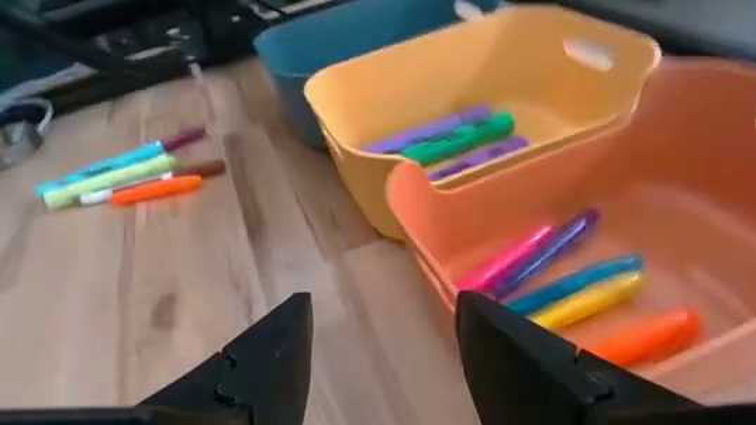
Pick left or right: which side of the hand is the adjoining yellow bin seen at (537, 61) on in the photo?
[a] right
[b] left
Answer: a
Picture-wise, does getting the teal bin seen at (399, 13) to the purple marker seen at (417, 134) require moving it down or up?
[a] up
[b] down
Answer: b
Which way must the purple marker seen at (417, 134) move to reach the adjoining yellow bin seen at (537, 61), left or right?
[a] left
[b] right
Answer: b
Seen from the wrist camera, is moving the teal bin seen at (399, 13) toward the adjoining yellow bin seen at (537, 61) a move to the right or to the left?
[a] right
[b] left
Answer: a
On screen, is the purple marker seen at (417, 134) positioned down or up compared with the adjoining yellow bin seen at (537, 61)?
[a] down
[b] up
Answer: a
